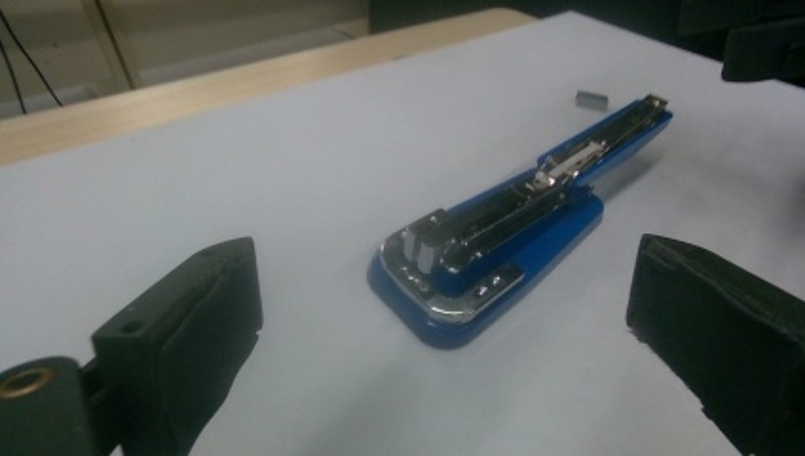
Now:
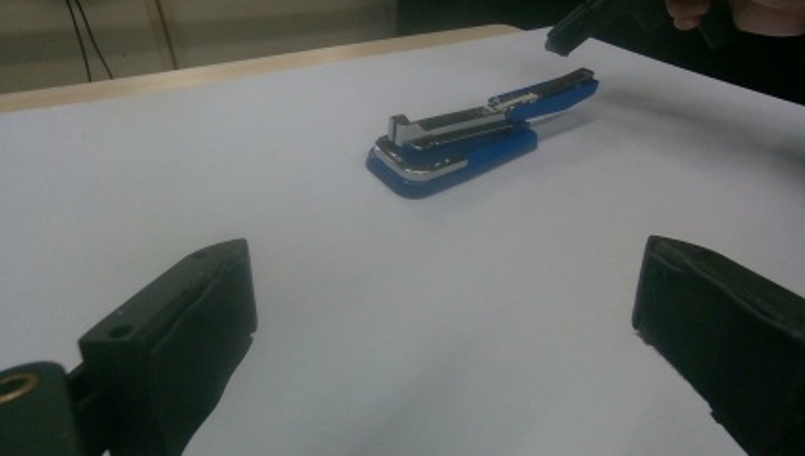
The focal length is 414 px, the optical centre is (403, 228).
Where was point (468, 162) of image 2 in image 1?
[524, 276]
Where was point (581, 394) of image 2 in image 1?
out of view
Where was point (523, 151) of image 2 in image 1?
[587, 230]
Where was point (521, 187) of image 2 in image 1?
[598, 302]
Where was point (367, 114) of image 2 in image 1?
[359, 177]
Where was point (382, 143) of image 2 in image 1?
[393, 253]
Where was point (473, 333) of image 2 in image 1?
out of view
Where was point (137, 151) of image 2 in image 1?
[1, 287]
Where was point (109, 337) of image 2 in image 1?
on the gripper
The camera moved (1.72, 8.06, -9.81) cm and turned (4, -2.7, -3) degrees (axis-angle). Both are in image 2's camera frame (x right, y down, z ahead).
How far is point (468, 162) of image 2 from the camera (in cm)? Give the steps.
Match in image 1: (524, 276)
Lens distortion: small
Corrected for the turn = (524, 276) rotated by (-4, 2.7, 3) degrees = (543, 314)
Shift in y = 314 - 162 = 152 px
Pixels from centre = 314 - 228 = 86 px
Depth = (focal length × move down - pixels from centre × move ahead) / shift = (414 × 8.06 - 86 × (-9.81)) / 152 = (3336.84 - (-843.66)) / 152 = 4180.5 / 152 = 27.5 cm
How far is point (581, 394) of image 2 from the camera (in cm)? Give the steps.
Match in image 1: out of view, so can't triangulate
Estimated depth ≈ 17.1 cm
